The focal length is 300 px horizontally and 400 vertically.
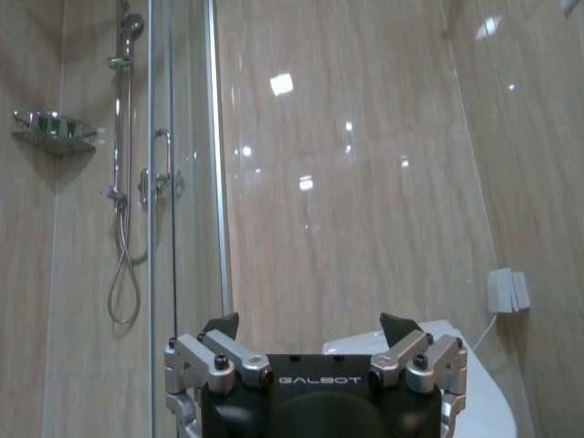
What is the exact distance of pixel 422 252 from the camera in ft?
3.71

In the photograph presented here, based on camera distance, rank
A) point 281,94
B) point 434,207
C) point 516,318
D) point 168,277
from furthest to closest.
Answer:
point 281,94 → point 434,207 → point 516,318 → point 168,277

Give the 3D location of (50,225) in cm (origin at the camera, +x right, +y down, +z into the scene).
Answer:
(-110.5, 0.7, 135.0)

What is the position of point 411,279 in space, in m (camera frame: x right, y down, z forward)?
(0.443, 0.158, 1.119)

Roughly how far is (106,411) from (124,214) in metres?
0.61

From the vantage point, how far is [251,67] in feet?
4.52

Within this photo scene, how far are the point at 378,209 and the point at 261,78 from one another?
687mm

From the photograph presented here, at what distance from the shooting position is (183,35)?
3.716 ft

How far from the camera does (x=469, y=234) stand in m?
1.12

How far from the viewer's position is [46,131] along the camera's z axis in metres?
1.31

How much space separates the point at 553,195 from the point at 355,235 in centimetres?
60.3

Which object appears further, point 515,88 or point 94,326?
point 94,326

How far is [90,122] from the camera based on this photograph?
144.4 centimetres

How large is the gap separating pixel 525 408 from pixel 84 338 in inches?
65.93

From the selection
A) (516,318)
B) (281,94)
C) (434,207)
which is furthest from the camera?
(281,94)

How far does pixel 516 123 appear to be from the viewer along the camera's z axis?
0.91m

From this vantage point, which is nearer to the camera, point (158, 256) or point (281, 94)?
point (158, 256)

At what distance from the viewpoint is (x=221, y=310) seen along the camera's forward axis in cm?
117.0

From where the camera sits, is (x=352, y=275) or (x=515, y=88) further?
(x=352, y=275)

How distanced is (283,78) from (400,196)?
0.65m

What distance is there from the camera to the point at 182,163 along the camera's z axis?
97.1 cm

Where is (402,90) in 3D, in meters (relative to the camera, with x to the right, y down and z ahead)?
(0.464, -0.424, 1.261)

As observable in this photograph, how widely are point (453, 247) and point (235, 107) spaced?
1.01 meters
